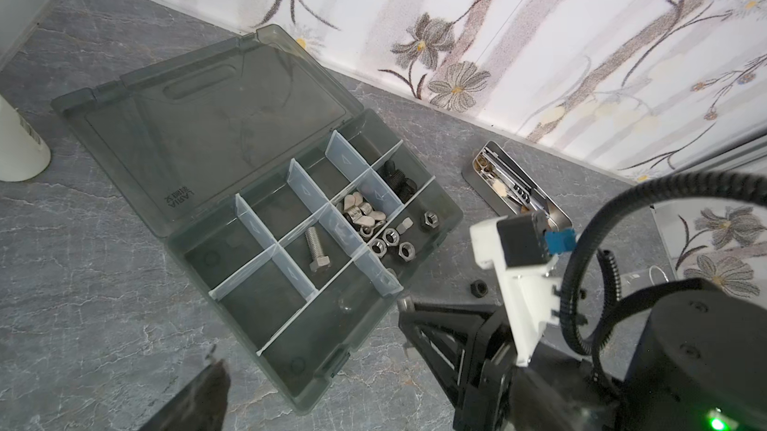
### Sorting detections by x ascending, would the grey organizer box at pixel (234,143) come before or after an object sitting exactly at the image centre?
Before

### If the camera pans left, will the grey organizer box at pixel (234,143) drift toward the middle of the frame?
Yes

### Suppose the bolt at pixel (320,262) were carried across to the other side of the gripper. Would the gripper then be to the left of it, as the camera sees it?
Yes

